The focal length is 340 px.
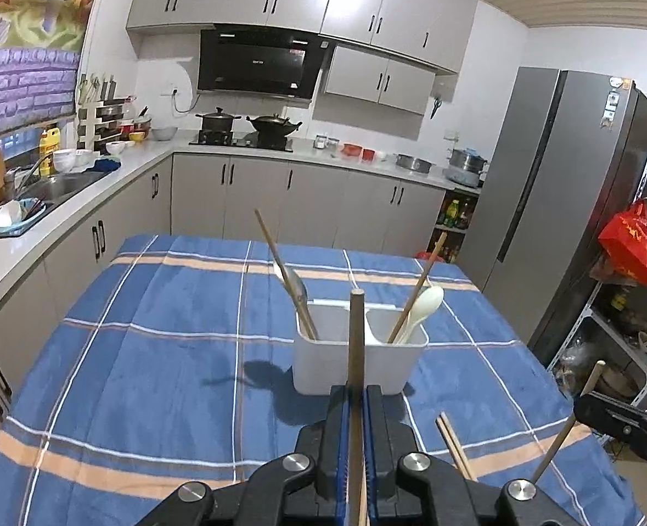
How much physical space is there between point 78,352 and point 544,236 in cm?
183.4

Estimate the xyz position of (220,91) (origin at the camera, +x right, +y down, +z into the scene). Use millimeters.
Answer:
(-821, -1348, 2316)

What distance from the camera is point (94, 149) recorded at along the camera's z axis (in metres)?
1.562

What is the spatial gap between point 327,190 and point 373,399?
225.3 centimetres

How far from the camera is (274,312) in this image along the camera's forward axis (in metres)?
0.528

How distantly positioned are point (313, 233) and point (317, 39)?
1431mm

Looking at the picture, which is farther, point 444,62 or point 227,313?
point 444,62

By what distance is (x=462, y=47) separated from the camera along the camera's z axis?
203.8 cm

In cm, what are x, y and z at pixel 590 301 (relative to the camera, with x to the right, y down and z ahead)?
(139.3, 15.6, 135.6)

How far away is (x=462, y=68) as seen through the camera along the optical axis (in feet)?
8.027

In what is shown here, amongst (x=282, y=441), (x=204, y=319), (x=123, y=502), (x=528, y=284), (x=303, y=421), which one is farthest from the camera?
(x=528, y=284)

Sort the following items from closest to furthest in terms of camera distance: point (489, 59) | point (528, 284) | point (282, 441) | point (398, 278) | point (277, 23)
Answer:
1. point (282, 441)
2. point (398, 278)
3. point (528, 284)
4. point (277, 23)
5. point (489, 59)

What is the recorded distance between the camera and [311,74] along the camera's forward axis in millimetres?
2225

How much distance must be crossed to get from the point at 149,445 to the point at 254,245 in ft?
1.668

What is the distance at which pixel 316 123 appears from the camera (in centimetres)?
255.9

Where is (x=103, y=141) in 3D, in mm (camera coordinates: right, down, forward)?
(-1300, -756, 1596)

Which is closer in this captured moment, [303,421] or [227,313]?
[303,421]

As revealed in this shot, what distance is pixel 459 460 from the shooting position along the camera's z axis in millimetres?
317

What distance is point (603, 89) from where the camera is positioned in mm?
1023

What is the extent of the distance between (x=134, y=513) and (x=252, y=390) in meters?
0.206

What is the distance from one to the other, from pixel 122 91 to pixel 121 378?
2.501m

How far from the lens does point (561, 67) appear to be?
196.3cm

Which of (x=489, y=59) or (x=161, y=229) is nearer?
(x=161, y=229)
